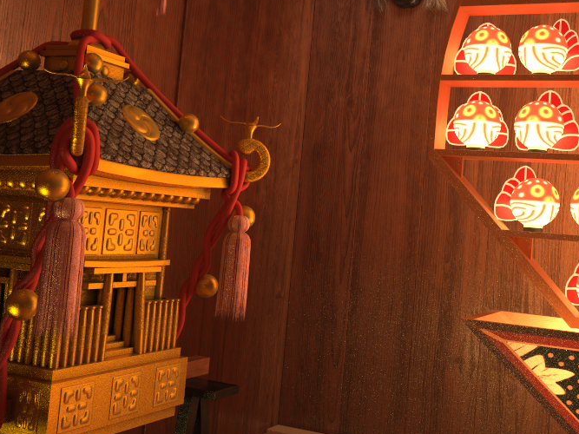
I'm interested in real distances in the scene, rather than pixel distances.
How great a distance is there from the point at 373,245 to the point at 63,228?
1793 millimetres

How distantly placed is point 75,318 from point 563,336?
46.4 inches

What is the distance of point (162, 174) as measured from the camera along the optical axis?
5.06ft

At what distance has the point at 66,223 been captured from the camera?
131 centimetres

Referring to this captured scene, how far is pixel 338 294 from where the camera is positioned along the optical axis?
302 cm

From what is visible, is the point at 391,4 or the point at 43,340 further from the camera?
the point at 391,4

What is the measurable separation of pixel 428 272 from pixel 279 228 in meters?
0.61

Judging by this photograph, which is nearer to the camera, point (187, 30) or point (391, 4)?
point (187, 30)

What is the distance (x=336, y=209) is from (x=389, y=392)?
0.73m

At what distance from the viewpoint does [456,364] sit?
2.78 m

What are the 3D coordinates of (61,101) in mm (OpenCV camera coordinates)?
(-420, -215, 1494)

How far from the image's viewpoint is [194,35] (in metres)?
2.46

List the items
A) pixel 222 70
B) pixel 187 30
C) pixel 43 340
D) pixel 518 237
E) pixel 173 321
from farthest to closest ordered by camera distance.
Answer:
pixel 222 70
pixel 187 30
pixel 518 237
pixel 173 321
pixel 43 340

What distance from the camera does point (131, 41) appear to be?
2.24 metres

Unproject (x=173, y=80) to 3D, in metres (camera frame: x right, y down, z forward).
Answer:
(-0.35, -0.42, 2.41)

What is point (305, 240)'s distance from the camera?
311 cm

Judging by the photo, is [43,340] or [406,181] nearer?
[43,340]

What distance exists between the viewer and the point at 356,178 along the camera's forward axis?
118 inches

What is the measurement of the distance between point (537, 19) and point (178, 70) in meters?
1.29

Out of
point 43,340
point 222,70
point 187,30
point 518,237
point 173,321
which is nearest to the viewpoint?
point 43,340

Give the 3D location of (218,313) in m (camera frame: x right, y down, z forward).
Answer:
(-0.15, 0.21, 1.75)

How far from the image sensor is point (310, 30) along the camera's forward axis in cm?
312

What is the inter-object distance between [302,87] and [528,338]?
5.09 ft
